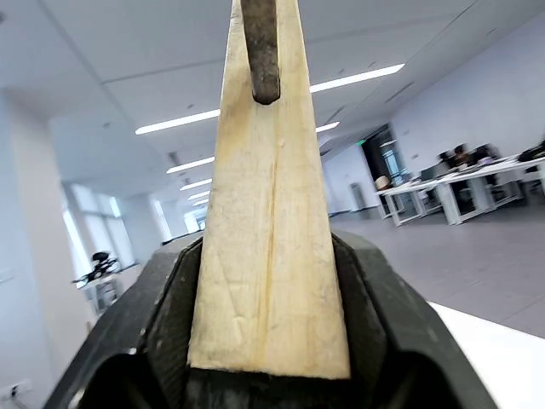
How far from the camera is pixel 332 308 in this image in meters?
0.068

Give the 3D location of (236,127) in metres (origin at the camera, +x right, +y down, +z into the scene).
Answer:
(-0.013, -0.035, 0.097)

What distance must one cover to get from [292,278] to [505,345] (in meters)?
0.625

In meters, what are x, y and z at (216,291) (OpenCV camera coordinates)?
(-0.015, 0.020, 0.071)

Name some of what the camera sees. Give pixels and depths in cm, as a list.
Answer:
- pale wooden leg (268, 214): 8.2 cm

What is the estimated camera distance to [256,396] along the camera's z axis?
0.200 ft

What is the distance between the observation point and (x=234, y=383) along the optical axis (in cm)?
6.3

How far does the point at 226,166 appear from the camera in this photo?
0.091 metres

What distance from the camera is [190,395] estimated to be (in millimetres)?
62

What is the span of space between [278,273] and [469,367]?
44mm

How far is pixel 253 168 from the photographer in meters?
0.090

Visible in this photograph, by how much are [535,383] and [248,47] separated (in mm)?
587

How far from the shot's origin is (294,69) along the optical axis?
0.108 m

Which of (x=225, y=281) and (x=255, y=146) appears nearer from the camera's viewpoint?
(x=225, y=281)

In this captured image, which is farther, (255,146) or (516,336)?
(516,336)

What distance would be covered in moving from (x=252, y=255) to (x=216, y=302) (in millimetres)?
16

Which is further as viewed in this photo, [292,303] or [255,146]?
[255,146]

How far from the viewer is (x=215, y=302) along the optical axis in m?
0.070
